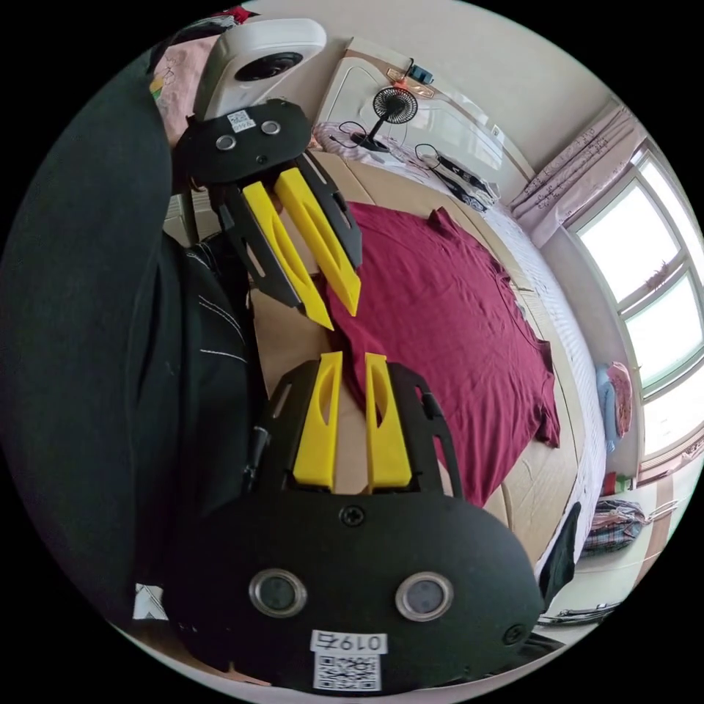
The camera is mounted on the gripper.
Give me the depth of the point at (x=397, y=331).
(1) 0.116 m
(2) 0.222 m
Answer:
2
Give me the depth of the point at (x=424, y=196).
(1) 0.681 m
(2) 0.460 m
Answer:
2
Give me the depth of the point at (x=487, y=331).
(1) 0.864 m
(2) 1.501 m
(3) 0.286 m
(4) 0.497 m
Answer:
3
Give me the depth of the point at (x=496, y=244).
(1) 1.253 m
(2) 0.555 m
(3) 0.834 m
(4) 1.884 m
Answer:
2
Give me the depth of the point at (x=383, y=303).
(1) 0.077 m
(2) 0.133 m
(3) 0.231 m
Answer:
3
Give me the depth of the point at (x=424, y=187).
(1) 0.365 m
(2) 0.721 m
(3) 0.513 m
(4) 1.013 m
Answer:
3
